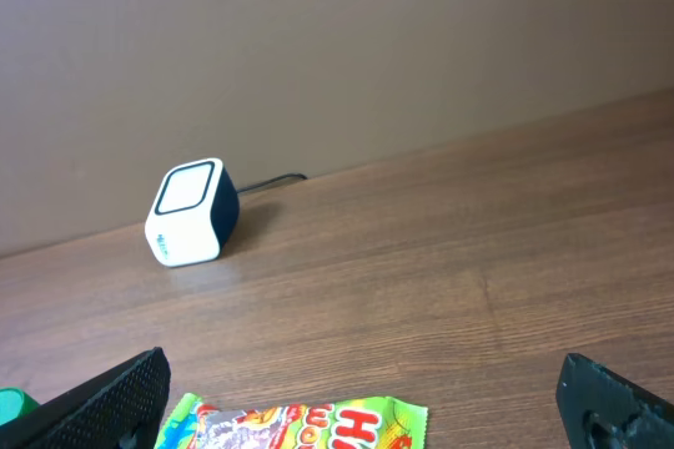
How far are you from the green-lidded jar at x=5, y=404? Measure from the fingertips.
About 269 mm straight-line.

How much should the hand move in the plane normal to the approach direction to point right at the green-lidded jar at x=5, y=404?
Move the gripper 214 mm to the left and 127 mm down.

